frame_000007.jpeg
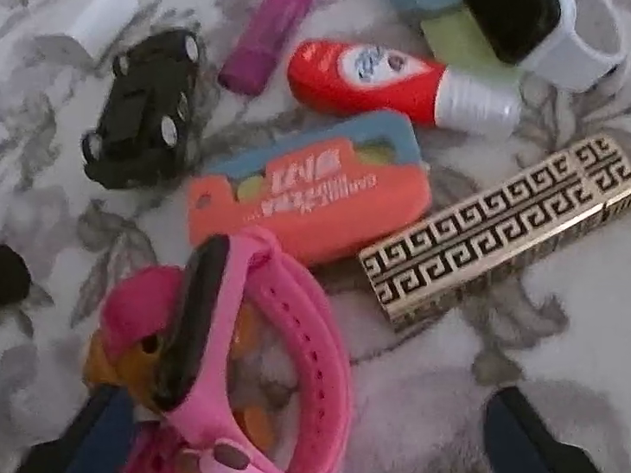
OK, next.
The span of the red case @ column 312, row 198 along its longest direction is 0.068 metres.
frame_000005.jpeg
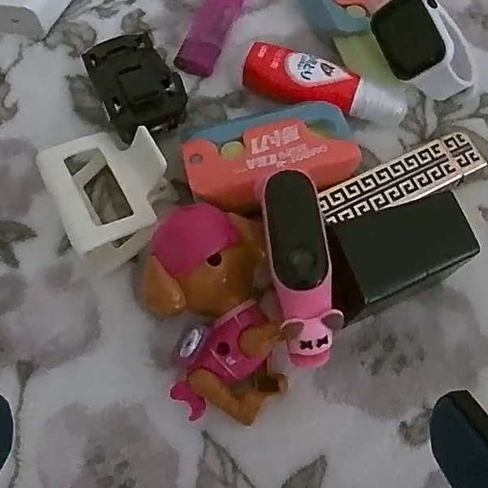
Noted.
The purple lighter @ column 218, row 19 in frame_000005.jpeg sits 0.231 metres from the camera.
